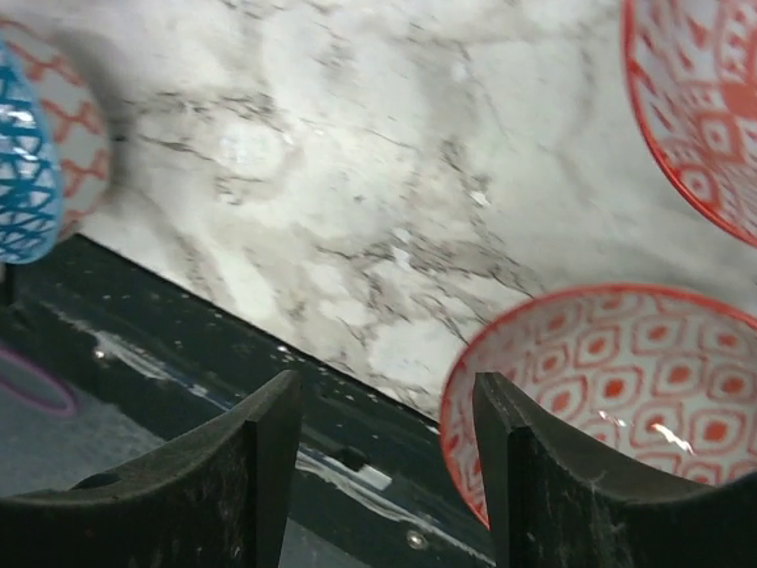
Would turning the camera left swing it toward or away from the red-diamond-patterned bowl at (664,373)? -> away from
If you read the photo like a line of English text, does the blue bowl at (13,104) come after or before the middle? -> before
